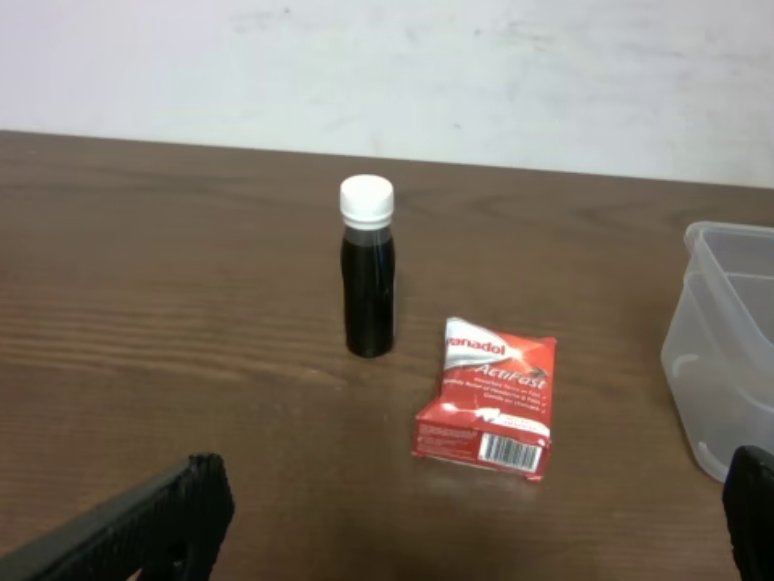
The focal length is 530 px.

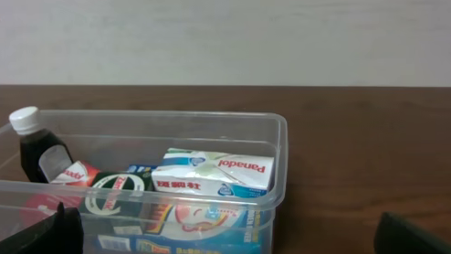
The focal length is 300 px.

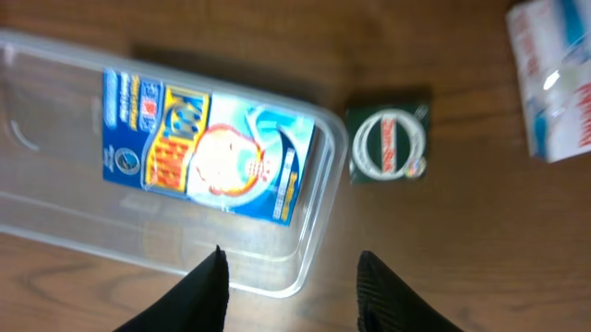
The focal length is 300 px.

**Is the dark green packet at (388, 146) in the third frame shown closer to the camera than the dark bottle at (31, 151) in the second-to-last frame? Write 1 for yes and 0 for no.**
1

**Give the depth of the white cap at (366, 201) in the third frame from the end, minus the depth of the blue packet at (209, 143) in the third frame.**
4.7 centimeters

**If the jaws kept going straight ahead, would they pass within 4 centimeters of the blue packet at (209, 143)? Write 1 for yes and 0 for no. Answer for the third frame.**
0

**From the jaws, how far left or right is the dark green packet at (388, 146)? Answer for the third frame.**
7.6 centimeters right

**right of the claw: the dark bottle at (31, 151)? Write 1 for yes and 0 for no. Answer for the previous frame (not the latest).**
0

